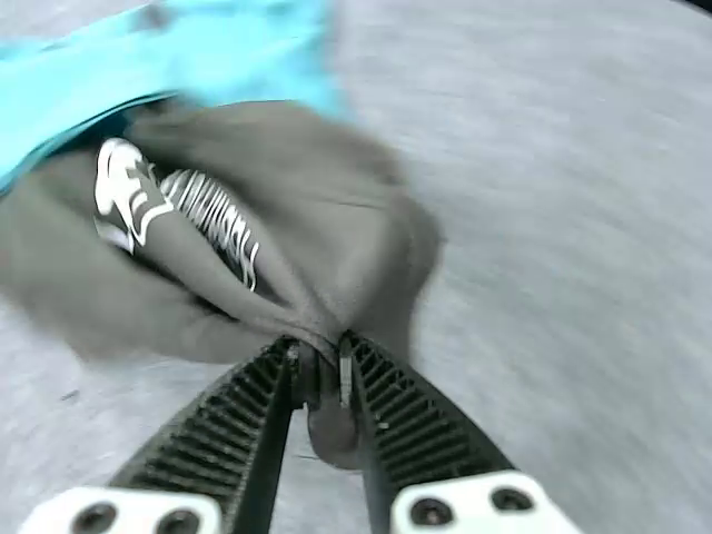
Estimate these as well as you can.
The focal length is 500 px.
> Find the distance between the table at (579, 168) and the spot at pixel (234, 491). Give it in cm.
32 cm
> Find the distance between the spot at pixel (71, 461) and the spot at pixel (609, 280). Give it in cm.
35 cm
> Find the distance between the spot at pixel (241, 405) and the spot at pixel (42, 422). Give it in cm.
27 cm
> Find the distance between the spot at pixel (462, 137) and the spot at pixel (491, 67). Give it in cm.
5 cm
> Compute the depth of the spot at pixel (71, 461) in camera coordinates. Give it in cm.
30 cm
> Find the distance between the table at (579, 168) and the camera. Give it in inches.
13 in
